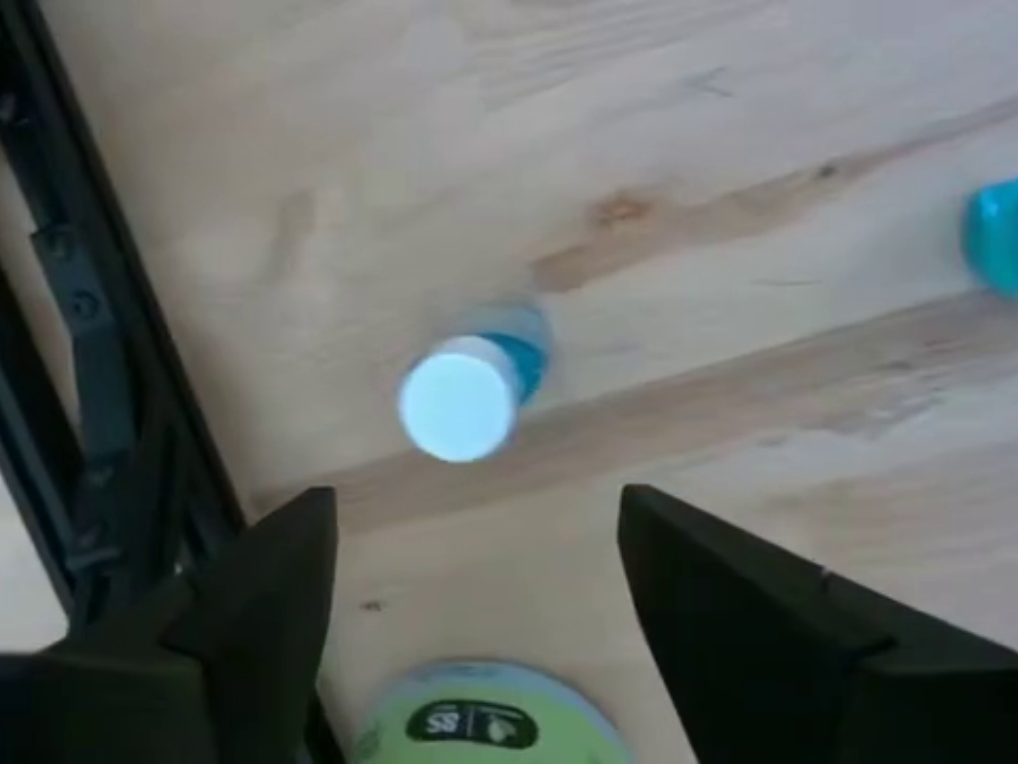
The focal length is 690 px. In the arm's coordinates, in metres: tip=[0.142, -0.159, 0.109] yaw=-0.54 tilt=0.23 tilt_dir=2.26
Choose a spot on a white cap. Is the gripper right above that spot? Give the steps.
White cap: pixel (459, 389)
Spot straight below the gripper: (496, 439)
Offset right in the image ≈ -0.008 m
Offset up in the image ≈ 0.010 m
Image right, in the arm's axes = (cos(yaw), sin(yaw)) = (cos(-0.54), sin(-0.54)) = (0.858, -0.514)
Image up, in the arm's axes = (-sin(yaw), cos(yaw)) = (0.514, 0.858)
Move = offset right × image right + offset up × image up = -0.008 × (0.858, -0.514) + 0.010 × (0.514, 0.858) = (-0.002, 0.013) m
Goal = tip + move = (0.142, -0.159) + (-0.002, 0.013) = (0.140, -0.146) m
Distance to move = √((-0.002)² + 0.013²) = 0.013 m
Lined up (within 0.02 m)? 0.013 < 0.02, so yes
